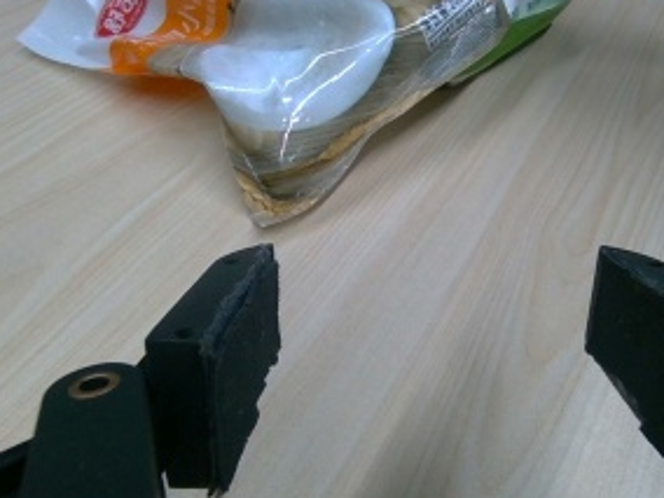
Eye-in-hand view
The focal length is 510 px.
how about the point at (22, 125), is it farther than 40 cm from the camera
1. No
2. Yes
1.
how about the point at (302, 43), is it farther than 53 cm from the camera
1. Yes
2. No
2.
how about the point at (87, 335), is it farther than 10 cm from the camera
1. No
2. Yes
2.
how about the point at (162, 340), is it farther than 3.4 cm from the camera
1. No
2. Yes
2.
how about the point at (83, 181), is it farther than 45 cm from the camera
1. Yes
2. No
2.
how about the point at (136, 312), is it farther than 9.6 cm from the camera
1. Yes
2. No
1.
